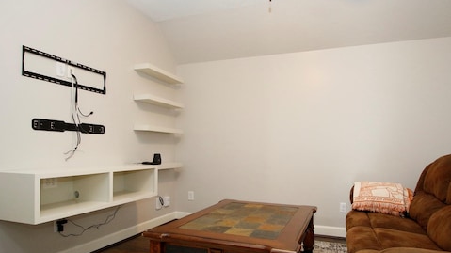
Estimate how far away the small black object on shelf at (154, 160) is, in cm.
305.1
